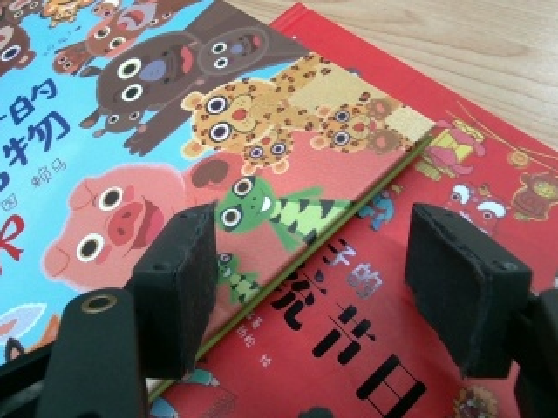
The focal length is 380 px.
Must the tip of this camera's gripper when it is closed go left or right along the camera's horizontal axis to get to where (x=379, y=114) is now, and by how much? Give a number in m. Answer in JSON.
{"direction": "right", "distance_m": 0.023}

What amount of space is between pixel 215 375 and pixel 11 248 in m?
0.087

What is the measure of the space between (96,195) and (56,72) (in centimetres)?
8.2

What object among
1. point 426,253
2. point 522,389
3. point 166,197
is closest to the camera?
point 522,389

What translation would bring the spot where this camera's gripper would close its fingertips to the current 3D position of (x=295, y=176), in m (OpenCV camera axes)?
(-0.004, -0.017, 0.006)

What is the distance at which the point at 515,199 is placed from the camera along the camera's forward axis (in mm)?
116

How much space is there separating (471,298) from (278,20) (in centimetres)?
15.0

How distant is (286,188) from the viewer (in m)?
0.117

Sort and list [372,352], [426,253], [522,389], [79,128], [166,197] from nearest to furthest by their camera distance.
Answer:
1. [522,389]
2. [426,253]
3. [372,352]
4. [166,197]
5. [79,128]

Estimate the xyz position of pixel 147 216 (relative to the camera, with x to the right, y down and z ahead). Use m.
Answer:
(-0.044, 0.003, 0.125)

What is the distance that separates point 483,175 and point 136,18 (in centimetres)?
16.7

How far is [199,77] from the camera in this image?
15.1 centimetres

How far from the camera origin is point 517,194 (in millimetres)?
116

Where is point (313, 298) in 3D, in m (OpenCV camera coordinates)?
(0.010, 0.027, 0.116)

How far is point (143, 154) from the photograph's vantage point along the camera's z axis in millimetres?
139

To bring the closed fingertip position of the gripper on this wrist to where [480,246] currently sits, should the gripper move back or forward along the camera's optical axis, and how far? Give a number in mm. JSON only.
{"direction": "back", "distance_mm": 43}

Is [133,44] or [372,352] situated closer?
[372,352]

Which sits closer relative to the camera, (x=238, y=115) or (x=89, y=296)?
(x=89, y=296)

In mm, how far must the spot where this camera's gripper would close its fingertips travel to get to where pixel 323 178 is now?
17

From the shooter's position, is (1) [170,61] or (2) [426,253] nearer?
(2) [426,253]

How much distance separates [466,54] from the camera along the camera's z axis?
0.509ft

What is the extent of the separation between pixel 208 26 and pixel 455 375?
0.523 ft

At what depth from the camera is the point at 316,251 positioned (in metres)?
0.122

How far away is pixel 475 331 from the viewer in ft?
0.218

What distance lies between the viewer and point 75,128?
0.155 meters

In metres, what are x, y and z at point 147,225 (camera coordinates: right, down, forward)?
(-0.043, 0.005, 0.124)

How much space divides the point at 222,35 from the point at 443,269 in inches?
5.21
